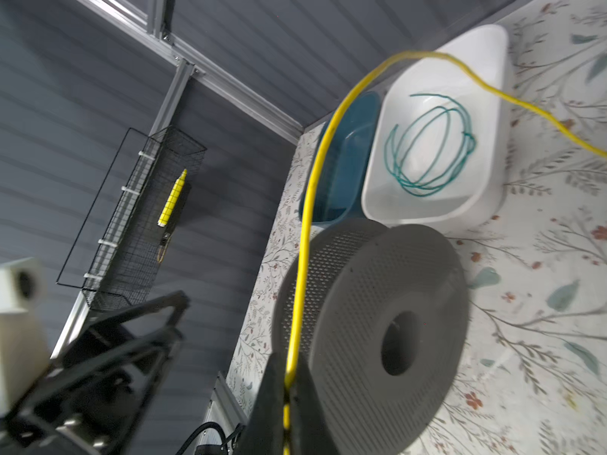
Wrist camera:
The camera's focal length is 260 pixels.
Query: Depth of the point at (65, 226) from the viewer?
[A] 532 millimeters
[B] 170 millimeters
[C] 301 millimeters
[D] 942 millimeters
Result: A
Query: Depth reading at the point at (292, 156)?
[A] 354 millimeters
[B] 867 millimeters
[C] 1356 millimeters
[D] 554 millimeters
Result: B
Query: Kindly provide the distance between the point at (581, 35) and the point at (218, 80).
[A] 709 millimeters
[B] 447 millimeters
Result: A
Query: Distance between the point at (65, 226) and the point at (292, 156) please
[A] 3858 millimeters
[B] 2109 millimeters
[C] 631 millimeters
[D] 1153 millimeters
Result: C
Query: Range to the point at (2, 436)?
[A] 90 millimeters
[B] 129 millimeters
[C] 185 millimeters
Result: B
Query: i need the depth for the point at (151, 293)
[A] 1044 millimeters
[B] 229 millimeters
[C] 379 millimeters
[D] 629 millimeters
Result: D
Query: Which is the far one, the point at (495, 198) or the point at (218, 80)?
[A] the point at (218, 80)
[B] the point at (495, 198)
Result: A
